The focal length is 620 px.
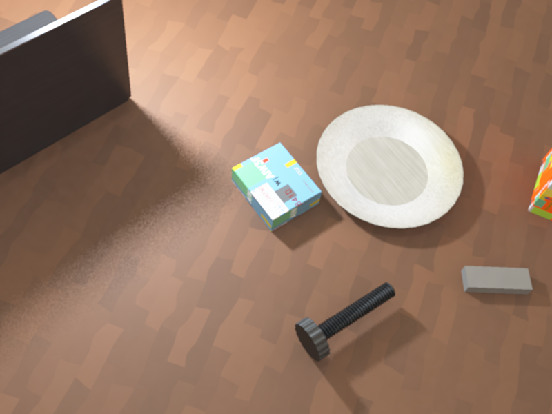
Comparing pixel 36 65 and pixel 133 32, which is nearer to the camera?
pixel 36 65

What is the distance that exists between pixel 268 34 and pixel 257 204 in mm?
317

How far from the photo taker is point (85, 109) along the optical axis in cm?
81.0

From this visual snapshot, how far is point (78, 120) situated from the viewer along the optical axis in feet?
2.681

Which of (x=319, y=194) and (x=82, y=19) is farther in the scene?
(x=319, y=194)

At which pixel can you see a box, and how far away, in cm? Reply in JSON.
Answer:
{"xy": [275, 186], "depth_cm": 77.9}

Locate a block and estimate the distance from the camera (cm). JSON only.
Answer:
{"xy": [496, 279], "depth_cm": 75.6}

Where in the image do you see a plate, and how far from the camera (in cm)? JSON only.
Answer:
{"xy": [390, 166], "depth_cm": 84.1}

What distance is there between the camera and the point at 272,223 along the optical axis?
0.764m

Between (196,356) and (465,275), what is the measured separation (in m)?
0.335

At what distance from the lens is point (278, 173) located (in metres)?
0.789

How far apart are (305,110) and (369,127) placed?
0.094 meters

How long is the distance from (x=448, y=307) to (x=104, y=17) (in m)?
0.522

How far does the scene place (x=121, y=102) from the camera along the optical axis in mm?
857

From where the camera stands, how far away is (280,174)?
788 millimetres

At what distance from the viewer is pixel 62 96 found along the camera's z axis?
756mm

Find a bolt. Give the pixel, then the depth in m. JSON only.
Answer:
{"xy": [339, 321], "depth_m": 0.693}

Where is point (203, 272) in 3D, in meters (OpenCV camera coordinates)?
(-0.087, 0.079, 0.746)

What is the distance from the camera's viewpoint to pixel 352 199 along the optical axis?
800 mm

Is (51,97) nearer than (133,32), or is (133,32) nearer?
(51,97)

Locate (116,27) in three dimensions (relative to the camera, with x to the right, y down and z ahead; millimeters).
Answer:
(-186, -209, 728)
